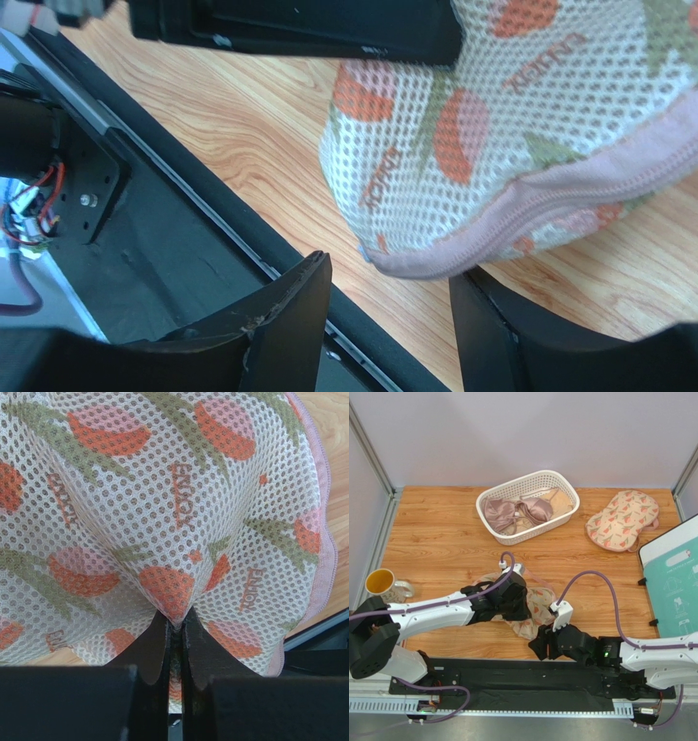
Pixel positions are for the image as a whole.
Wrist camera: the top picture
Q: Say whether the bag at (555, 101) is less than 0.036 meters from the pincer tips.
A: no
